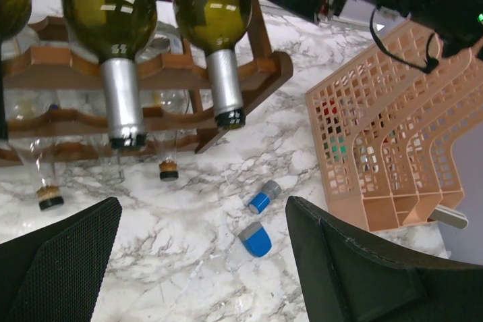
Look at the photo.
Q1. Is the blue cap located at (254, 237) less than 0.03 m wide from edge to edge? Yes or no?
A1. No

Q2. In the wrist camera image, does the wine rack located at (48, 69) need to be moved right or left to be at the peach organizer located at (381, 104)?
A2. Right

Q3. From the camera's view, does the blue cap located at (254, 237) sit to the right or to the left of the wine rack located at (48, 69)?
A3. Right

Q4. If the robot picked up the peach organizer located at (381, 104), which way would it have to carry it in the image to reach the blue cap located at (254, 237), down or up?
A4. Down

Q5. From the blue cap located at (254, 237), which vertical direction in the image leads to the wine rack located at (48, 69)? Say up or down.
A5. Up

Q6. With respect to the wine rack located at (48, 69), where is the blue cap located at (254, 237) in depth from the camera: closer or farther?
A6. Farther

